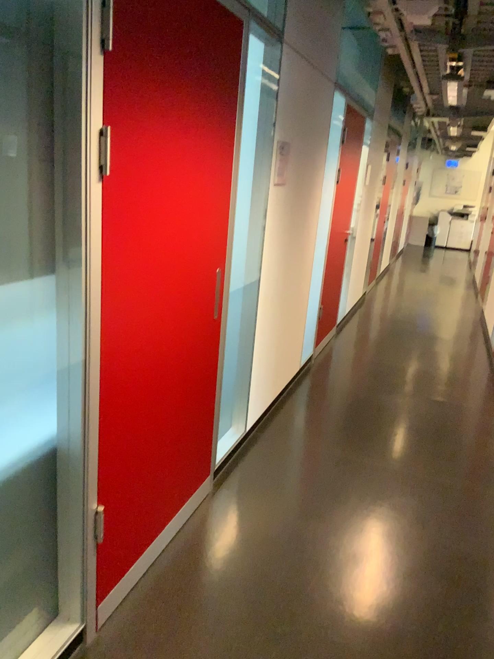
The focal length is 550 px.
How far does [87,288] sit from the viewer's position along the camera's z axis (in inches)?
58.8

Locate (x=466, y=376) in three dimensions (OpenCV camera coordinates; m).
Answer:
(1.90, 0.46, 4.74)

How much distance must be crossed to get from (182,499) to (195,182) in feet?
4.51

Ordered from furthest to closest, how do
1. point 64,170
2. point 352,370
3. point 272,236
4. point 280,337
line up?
point 352,370
point 280,337
point 272,236
point 64,170

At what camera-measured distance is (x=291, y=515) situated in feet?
8.51

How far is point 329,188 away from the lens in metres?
4.25

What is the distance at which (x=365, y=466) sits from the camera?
3.11 meters

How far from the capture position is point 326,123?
380cm

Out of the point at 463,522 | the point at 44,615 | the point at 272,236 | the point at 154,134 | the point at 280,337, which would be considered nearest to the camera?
the point at 154,134

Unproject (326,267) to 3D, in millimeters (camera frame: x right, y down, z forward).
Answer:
(692, -467, 4691)

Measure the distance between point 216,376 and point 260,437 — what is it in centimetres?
88

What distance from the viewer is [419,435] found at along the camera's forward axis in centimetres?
354

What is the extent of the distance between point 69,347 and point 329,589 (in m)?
1.41

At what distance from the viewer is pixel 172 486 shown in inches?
90.5

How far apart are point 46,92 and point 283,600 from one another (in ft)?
6.15

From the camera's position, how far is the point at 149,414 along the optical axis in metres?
1.98

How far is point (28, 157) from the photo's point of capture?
1.34 meters

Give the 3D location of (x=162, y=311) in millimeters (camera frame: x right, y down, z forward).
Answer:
(-297, -38, 1938)

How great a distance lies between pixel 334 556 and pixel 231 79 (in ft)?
6.61

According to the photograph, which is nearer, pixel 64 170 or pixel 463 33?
pixel 64 170

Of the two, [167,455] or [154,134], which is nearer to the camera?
[154,134]

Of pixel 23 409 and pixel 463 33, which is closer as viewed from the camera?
pixel 23 409

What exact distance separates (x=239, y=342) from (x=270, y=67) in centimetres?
138
